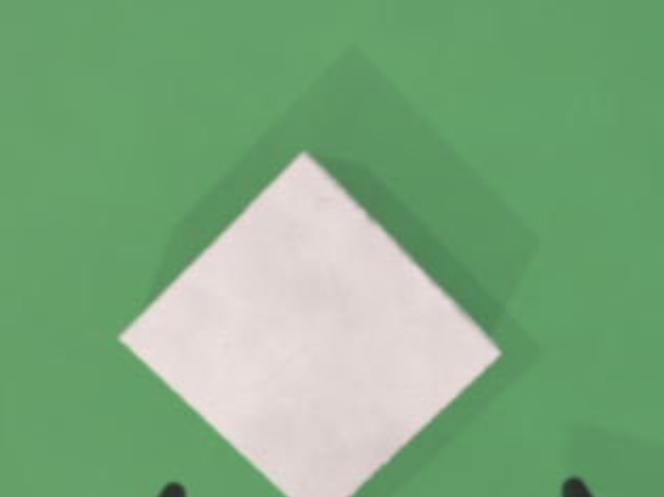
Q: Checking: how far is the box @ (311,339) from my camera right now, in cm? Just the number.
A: 25
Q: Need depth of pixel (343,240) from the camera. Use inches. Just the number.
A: 10
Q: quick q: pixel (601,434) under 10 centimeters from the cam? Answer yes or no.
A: No.
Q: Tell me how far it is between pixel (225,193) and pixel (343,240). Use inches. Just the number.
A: 2
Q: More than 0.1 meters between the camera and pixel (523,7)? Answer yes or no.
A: Yes.
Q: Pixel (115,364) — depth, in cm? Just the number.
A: 27
